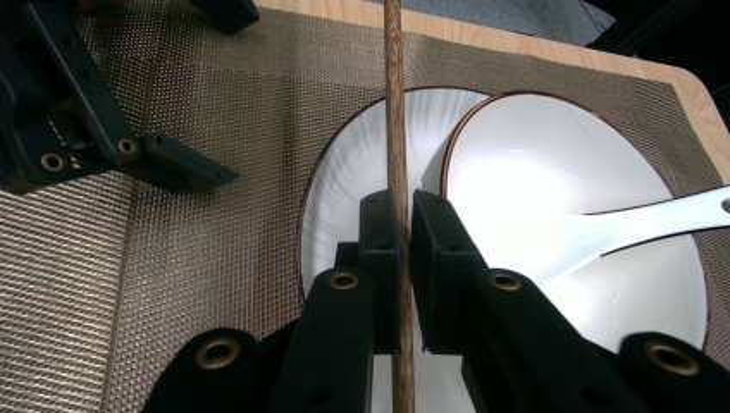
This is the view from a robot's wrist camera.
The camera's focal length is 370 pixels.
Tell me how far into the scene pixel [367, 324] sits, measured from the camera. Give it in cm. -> 6.2 cm
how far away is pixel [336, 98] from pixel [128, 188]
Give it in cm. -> 11.2 cm
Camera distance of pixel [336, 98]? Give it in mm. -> 209 mm
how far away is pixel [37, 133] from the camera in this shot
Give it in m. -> 0.098 m
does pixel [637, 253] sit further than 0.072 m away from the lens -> yes
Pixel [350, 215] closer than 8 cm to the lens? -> no
